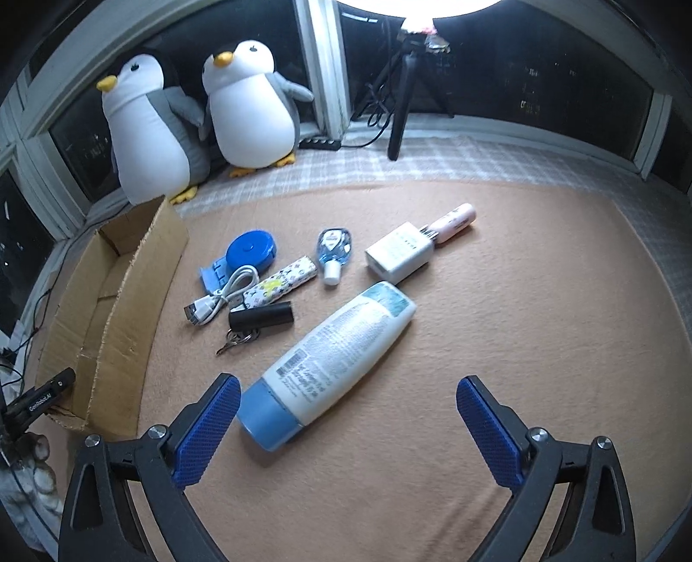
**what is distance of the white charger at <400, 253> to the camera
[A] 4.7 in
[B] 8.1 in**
B

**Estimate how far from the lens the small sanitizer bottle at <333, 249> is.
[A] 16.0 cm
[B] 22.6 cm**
B

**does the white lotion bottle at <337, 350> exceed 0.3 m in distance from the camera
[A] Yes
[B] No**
B

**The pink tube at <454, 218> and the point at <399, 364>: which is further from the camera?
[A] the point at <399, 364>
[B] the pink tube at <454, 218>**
B

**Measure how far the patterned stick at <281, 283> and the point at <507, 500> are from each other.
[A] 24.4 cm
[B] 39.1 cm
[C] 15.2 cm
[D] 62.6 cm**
A

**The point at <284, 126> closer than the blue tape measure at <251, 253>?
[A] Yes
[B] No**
B

